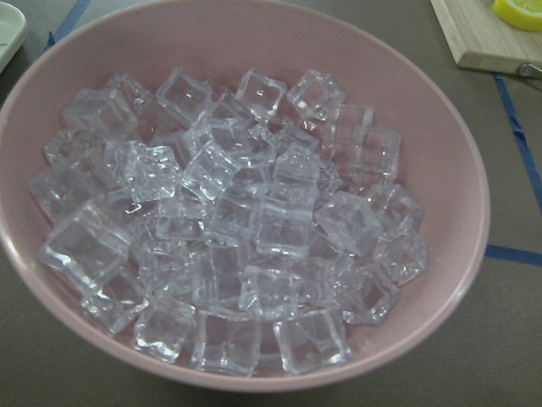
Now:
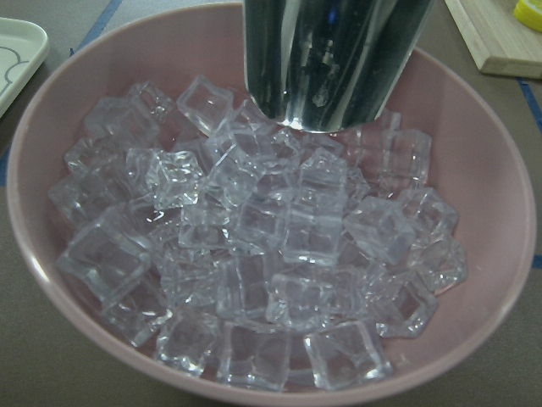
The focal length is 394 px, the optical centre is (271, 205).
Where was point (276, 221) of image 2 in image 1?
[251, 214]
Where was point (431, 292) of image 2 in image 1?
[394, 282]
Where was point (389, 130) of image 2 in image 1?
[361, 126]
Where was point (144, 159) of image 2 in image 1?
[122, 153]
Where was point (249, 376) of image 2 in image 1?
[222, 360]
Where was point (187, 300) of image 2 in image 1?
[164, 289]
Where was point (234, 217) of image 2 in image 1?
[210, 210]
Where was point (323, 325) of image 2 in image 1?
[292, 313]
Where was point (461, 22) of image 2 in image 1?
[441, 15]
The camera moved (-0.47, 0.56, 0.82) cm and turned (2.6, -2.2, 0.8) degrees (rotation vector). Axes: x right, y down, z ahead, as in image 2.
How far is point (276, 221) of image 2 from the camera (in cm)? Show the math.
In image 1: (251, 214)
Lens distortion: small
Without the rotation = (251, 214) rotated by (-2.6, 2.2, -0.8) degrees = (266, 232)
Disparity in y = 232 − 221 = 11 px
Pixels from centre = 232 − 205 = 27 px
Depth = (focal length × move down − pixels from centre × move ahead) ÷ disparity = (394 × 0.56 − 27 × 0.82) ÷ 11 = (220.64 − 22.14) ÷ 11 = 198.5 ÷ 11 = 18.0 cm
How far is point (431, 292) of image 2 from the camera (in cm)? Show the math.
In image 1: (394, 282)
Lens distortion: small
Without the rotation = (394, 282) rotated by (-2.6, 2.2, -0.8) degrees = (413, 300)
Disparity in x = 413 − 431 = -18 px
Pixels from centre = 413 − 271 = 142 px
Depth = (focal length × move right − pixels from centre × move ahead) ÷ disparity = (394 × (-0.47) − 142 × 0.82) ÷ (-18) = (-185.18 − 116.44) ÷ (-18) = -301.62 ÷ (-18) = 16.8 cm
